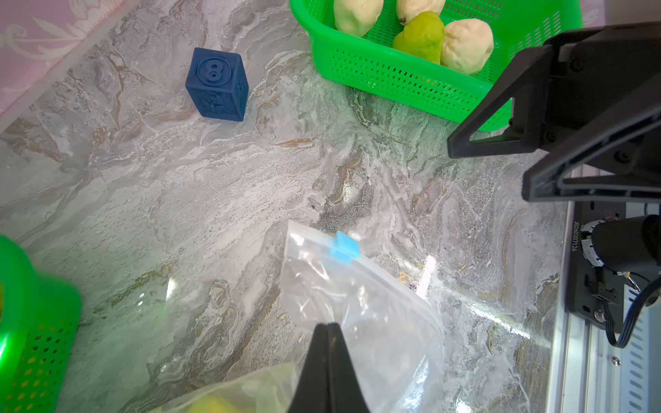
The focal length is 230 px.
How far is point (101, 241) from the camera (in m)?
0.254
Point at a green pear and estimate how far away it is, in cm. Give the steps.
Position in the image: (418, 40)
Edge pixels: (404, 27), (443, 40)
Size in the image = sqrt((443 - 404)**2 + (40 - 27)**2) = 41 px
Physical size ~ 5.5 cm
Distance = focal length * physical size / size in the image = 230 * 5.5 / 41 = 30.9 cm
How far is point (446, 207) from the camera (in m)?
0.323
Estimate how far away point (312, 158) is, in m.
0.315
